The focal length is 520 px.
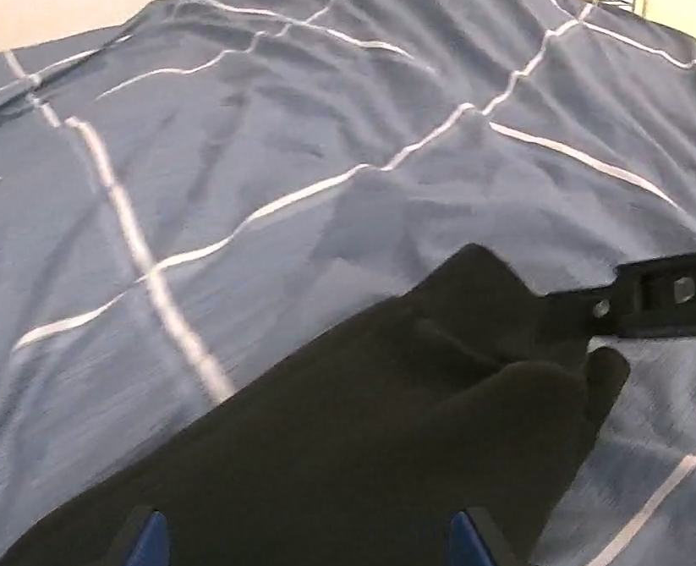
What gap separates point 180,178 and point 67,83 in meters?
0.399

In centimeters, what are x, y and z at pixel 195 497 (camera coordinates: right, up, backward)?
(-5.6, -7.8, -17.5)

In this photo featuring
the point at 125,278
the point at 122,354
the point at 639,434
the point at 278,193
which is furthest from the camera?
the point at 278,193

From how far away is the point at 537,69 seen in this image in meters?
0.488

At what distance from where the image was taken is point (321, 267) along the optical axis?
306mm

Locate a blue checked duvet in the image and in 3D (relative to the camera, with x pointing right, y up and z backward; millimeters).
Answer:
(60, 248), at (-188, 30, -308)

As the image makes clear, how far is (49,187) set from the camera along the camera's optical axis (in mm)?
341

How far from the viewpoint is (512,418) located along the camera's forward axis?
174 millimetres

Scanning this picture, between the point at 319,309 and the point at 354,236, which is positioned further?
the point at 354,236

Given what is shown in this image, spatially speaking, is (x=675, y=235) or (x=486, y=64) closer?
(x=675, y=235)

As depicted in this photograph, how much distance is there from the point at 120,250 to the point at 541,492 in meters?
0.277

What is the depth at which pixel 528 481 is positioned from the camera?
170 millimetres

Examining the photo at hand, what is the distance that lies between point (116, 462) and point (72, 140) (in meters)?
0.292

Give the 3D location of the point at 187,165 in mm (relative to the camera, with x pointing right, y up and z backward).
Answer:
(-119, 92, -376)

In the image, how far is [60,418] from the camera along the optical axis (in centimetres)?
23.0

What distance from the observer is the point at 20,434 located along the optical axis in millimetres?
222

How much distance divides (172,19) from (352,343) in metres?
0.716

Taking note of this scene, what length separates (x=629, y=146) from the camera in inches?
15.70
